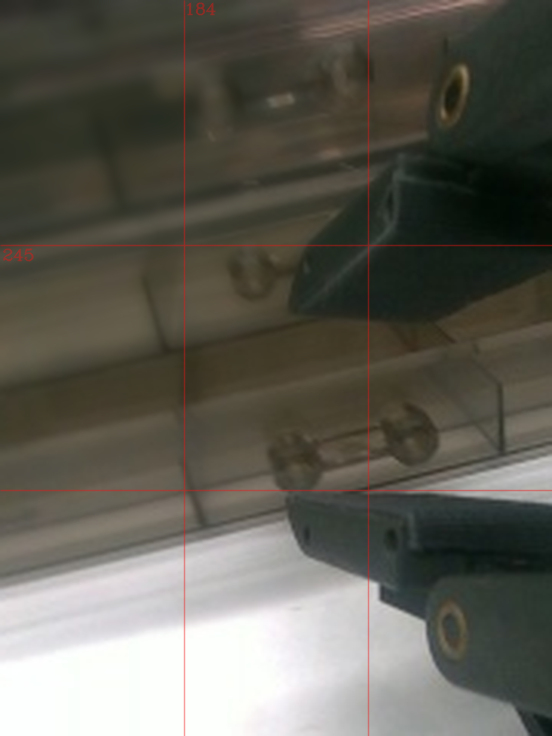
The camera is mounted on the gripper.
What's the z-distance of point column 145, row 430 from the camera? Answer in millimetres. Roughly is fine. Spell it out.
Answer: one hundred forty millimetres
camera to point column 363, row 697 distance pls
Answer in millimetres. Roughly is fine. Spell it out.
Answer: one hundred one millimetres
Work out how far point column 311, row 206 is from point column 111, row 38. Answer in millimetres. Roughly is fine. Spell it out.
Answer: forty-six millimetres
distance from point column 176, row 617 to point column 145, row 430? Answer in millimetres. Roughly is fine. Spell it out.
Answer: thirty-nine millimetres
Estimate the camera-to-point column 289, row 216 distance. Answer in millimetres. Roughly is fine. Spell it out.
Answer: one hundred forty-seven millimetres
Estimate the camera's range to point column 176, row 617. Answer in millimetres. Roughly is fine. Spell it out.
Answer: one hundred twenty-seven millimetres
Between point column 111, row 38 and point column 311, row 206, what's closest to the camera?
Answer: point column 111, row 38
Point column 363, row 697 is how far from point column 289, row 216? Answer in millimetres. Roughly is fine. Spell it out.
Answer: ninety-seven millimetres
